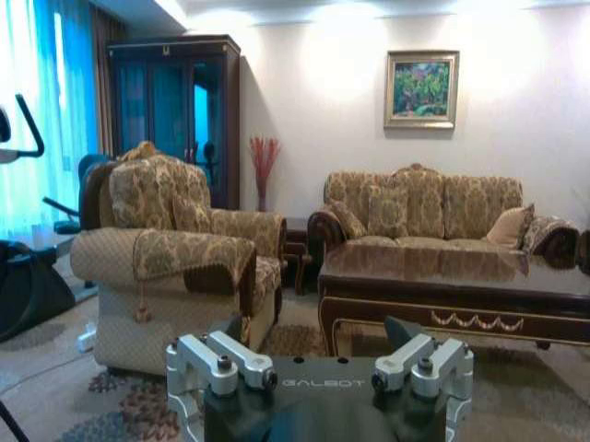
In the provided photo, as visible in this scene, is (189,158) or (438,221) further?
(189,158)

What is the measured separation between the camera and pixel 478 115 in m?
3.35

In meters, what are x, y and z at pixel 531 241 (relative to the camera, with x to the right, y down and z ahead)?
(2.004, 0.136, 2.567)

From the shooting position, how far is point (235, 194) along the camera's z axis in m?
3.79

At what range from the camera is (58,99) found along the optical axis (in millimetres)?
3208

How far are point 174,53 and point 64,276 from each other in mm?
2131

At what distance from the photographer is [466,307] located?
1573mm

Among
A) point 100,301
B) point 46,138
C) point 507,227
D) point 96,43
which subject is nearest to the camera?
point 100,301

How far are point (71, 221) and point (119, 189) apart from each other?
1555 mm

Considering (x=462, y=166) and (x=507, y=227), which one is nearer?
(x=507, y=227)

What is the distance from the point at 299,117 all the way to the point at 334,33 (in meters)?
0.83

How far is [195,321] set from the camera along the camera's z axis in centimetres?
163.8

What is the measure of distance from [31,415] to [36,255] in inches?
42.78

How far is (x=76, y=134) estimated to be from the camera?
11.238 ft

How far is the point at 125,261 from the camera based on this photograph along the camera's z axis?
1523mm

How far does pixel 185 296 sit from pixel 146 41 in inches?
111.60

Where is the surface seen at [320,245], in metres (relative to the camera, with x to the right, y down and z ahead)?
(0.200, 0.172, 2.865)

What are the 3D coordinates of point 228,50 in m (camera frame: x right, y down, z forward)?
(-0.803, -1.446, 3.370)

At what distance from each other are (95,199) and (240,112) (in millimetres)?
2361

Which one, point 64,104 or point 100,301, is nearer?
point 100,301

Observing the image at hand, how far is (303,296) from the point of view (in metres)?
2.99

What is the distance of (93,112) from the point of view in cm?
355.2

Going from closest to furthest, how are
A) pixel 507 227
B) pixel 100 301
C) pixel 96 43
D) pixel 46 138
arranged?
1. pixel 100 301
2. pixel 507 227
3. pixel 46 138
4. pixel 96 43
